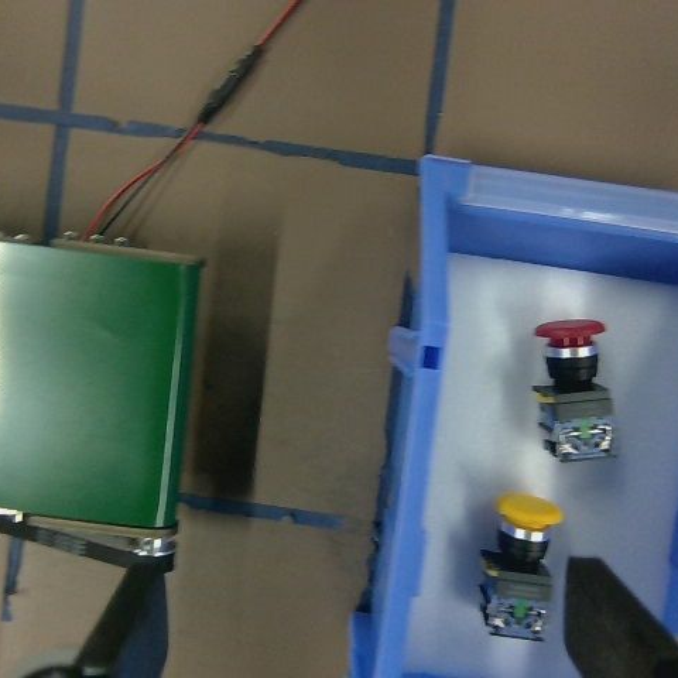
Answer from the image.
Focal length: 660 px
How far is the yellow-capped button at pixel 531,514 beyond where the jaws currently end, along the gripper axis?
25.0 cm
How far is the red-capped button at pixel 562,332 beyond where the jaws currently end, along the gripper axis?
26.0 cm
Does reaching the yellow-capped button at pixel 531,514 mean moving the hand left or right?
right
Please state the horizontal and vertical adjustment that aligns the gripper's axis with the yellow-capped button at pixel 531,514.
12.6 cm to the right / 8.2 cm down
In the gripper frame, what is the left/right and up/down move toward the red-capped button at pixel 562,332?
14.4 cm to the right / 3.3 cm up
